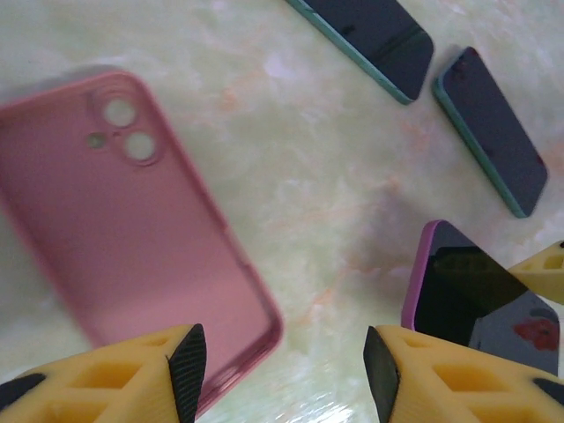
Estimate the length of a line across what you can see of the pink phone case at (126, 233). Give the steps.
Physical size ≈ 15.5 cm
Edge pixels: (42, 93), (222, 394)
Size in pixels = √((222 − 42)² + (394 − 93)²) = 351 px
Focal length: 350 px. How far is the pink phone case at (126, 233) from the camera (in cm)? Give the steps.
Distance = focal length × physical size / size in pixels = 350 × 15.5 / 351 = 15.5 cm
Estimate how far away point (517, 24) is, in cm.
36.6
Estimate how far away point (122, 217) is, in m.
0.154
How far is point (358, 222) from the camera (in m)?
0.217
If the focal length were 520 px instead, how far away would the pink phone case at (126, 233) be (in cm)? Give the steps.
Distance = focal length × physical size / size in pixels = 520 × 15.5 / 351 = 23.0 cm
